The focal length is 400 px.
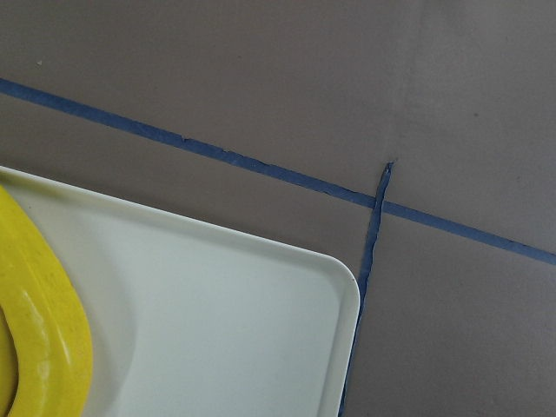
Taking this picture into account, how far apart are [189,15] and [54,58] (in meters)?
0.105

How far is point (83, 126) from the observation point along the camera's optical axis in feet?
0.944

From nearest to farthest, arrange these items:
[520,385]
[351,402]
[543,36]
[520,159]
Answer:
[351,402]
[520,385]
[520,159]
[543,36]

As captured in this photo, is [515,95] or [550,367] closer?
[550,367]

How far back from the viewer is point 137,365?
10.95 inches

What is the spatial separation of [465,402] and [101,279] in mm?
309

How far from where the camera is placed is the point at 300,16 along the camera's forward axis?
0.341 metres

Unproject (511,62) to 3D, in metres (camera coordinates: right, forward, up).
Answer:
(0.228, 0.394, 0.146)

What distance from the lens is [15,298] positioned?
23.3 centimetres

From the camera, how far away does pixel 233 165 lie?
312 millimetres

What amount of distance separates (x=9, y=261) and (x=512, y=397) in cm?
40.4

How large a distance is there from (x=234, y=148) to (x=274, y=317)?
5.22 inches

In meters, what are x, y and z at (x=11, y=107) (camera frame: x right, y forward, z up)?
(-0.184, 0.277, 0.071)

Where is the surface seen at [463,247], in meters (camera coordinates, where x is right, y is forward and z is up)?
(0.163, 0.356, -0.032)

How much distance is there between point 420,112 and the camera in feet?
1.182

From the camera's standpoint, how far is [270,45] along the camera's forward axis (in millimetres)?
331

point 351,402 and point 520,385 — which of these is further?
point 520,385

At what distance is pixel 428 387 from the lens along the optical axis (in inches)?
13.13

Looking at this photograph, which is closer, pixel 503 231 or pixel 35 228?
pixel 35 228

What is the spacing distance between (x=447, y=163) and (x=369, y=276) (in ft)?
0.416

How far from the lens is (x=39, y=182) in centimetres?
27.2

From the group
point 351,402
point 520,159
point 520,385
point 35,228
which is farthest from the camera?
point 520,159

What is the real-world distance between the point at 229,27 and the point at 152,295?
0.217 metres
